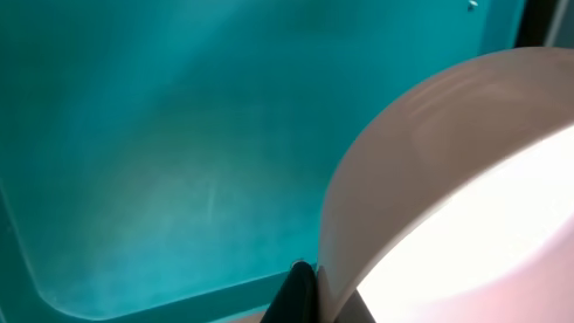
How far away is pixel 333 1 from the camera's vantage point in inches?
7.57

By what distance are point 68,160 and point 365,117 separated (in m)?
0.160

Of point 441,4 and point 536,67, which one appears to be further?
point 441,4

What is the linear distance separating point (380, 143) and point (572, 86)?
40 mm

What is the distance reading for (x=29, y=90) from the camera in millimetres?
167

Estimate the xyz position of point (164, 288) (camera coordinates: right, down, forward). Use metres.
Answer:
(-0.073, 0.076, 0.236)

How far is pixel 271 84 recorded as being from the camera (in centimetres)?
20.2

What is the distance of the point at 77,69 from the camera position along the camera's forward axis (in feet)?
0.556

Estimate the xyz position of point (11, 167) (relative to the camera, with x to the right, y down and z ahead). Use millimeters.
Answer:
(-122, 3, 179)

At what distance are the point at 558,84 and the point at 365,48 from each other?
0.508 ft

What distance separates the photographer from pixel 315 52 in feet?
0.661

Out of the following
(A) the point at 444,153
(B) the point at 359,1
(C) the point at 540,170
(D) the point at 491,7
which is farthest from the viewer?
(D) the point at 491,7

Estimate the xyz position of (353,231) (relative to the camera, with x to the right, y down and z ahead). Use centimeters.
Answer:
(1.4, 1.4, 7.6)

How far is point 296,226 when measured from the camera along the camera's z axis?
25.1cm

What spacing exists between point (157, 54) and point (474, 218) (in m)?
0.149

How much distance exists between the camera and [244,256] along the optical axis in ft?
0.810

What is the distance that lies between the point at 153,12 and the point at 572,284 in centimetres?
19.2

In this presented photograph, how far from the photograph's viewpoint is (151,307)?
0.239m

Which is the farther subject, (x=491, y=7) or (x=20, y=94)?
(x=491, y=7)

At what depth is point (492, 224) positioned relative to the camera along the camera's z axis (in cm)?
12.0

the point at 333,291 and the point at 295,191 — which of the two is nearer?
the point at 333,291

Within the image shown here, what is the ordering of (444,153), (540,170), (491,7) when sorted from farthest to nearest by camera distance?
1. (491,7)
2. (540,170)
3. (444,153)

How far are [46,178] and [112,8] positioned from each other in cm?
8.5
